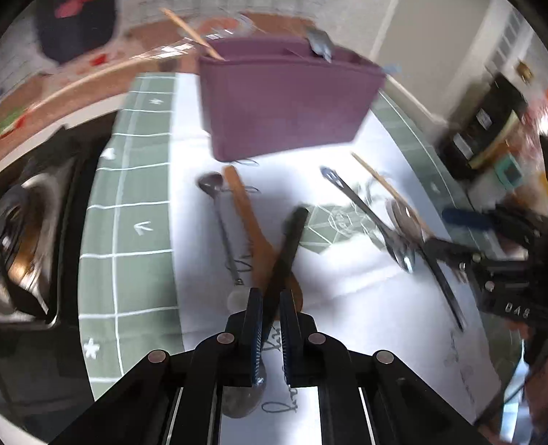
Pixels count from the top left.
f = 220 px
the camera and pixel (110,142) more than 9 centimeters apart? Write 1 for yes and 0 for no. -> 1
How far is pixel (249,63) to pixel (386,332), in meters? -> 0.231 meters
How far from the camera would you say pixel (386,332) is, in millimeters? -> 152 millimeters
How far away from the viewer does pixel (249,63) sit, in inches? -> 5.0 inches
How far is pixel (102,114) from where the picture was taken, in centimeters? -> 22.9 centimeters
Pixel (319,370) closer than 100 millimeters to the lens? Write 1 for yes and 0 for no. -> 1
